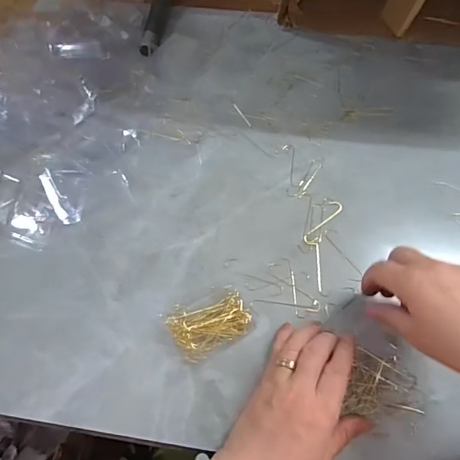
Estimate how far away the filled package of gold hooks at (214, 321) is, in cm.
37.8
